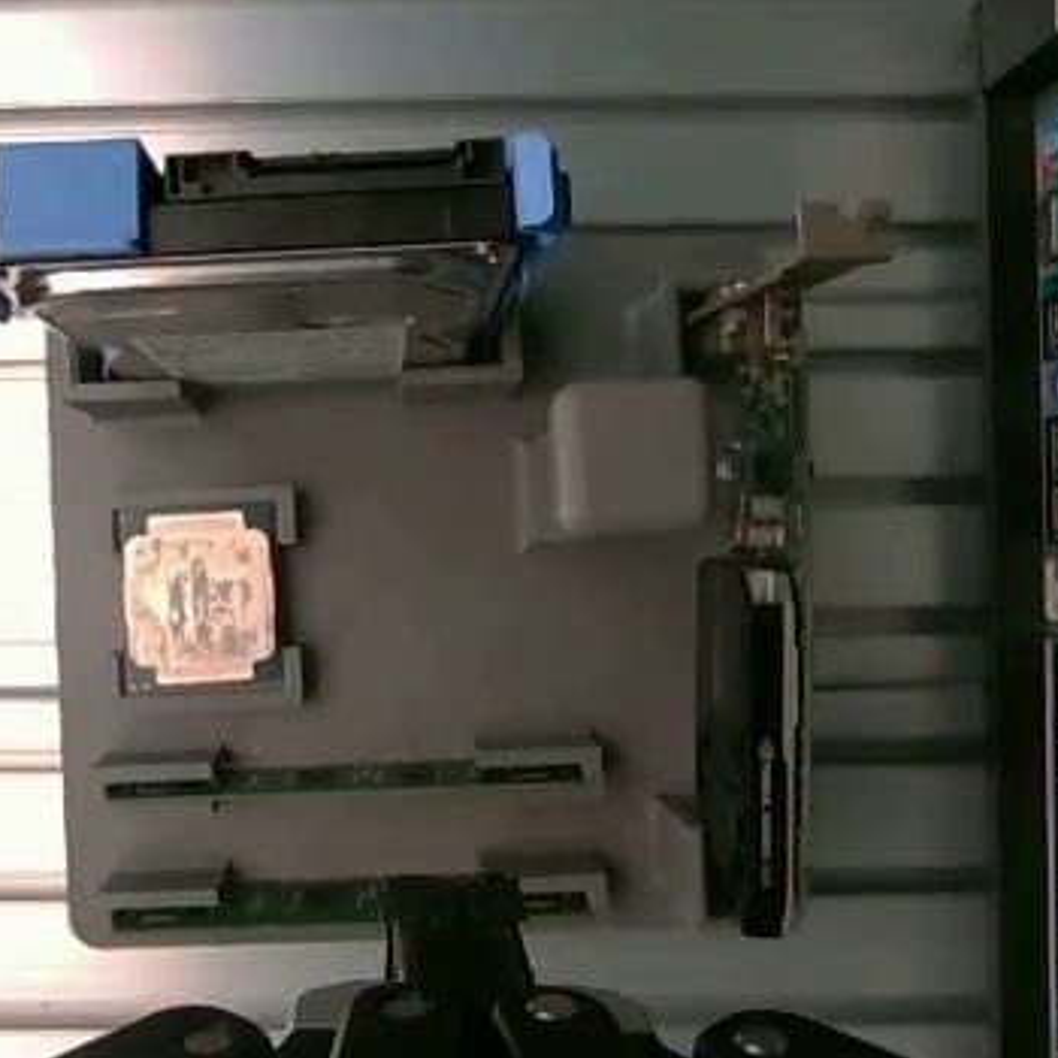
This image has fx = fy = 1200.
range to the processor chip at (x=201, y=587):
34.5 cm
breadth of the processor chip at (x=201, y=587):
4.3 cm
